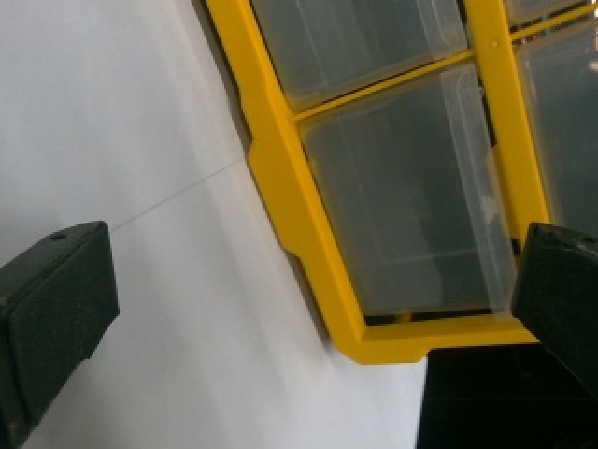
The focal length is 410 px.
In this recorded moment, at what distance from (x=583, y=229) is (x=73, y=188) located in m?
0.196

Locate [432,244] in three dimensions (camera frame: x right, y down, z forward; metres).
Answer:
(0.063, 0.009, 0.196)

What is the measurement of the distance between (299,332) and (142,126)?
0.128 metres

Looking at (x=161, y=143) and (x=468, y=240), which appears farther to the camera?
(x=468, y=240)

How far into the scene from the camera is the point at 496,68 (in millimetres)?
155

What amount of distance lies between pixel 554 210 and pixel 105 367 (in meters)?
0.179

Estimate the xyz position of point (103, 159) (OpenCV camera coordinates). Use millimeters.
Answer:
(-62, -21, 126)

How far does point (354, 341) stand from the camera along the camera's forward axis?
0.218m

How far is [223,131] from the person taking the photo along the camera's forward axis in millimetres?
188

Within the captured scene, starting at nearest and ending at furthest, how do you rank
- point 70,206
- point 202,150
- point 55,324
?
point 55,324
point 70,206
point 202,150

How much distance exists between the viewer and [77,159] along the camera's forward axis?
0.388ft

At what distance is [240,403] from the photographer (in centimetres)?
16.1

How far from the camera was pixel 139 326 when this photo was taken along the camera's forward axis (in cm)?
12.6

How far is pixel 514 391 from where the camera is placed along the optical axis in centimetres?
105.3

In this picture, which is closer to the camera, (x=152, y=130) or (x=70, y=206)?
(x=70, y=206)

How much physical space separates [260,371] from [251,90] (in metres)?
0.126

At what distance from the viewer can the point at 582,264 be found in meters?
0.077
